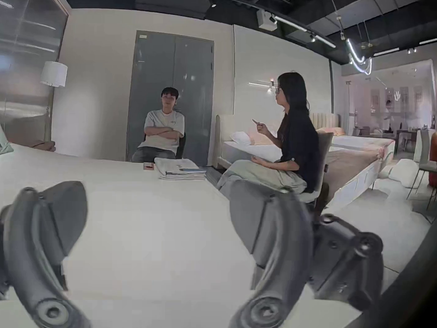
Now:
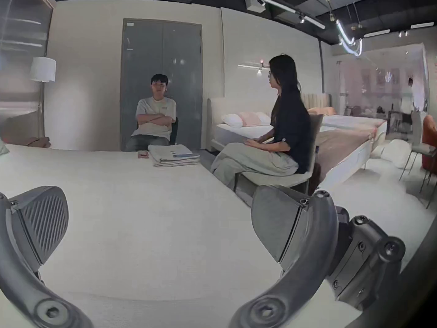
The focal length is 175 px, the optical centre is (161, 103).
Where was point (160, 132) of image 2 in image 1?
[167, 146]
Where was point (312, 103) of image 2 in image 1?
[321, 123]
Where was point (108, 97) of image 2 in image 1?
[117, 108]
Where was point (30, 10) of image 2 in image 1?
[46, 14]
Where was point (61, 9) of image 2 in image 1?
[76, 16]
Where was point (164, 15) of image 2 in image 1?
[177, 30]
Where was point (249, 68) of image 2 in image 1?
[259, 87]
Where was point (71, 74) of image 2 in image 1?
[82, 81]
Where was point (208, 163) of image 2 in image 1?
[214, 179]
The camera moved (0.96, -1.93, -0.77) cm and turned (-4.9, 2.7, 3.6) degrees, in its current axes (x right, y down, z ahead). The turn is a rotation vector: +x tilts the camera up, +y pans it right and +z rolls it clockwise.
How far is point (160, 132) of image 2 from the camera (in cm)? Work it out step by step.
Same point in image 1: (167, 146)
Lens distortion: small
With the camera's turn undone = (167, 146) rotated by (4.9, -2.7, -3.6) degrees = (161, 130)
Shift in y = 130 - 132 = -2 px, too small to triangulate
Depth by eye ≈ 181.0 cm
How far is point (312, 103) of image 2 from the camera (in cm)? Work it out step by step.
Same point in image 1: (321, 123)
Lens distortion: too large to triangulate
Depth by eye ≈ 344.1 cm
